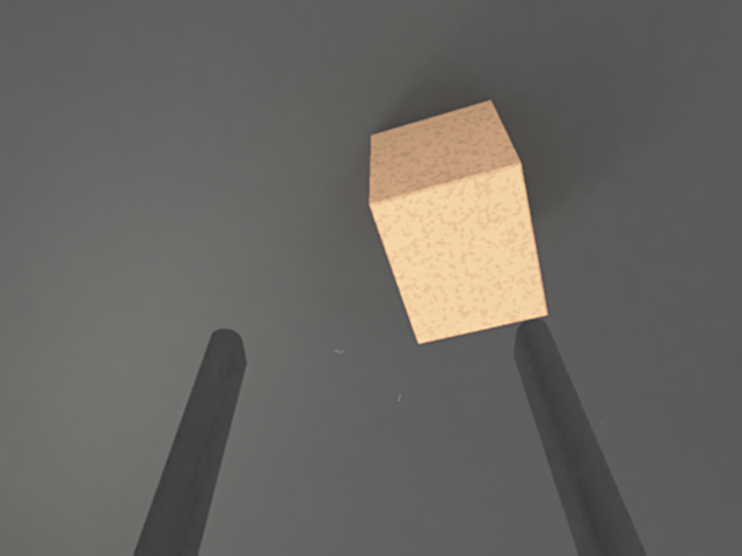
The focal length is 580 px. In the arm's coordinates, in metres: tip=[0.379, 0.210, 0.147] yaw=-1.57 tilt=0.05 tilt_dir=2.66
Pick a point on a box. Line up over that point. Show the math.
Box: at (456, 222)
Going straight down, the gripper lands at: (379, 81)
Error right in the image ~ 0.026 m
Error up in the image ~ -0.030 m
Image right, in the arm's axes = (cos(yaw), sin(yaw)) = (cos(-1.57), sin(-1.57)) = (0.001, -1.000)
Image up, in the arm's axes = (-sin(yaw), cos(yaw)) = (1.000, 0.001)
Move = error right * image right + error up * image up = 0.026 * (0.001, -1.000) + (-0.030) * (1.000, 0.001) = (-0.030, -0.026) m
Goal = tip + move = (0.379, 0.210) + (-0.030, -0.026) = (0.349, 0.184) m
Distance to move = sqrt((-0.030)**2 + (-0.026)**2) = 0.040 m
Already lined up (within 0.02 m)? 0.040 >= 0.02, so no
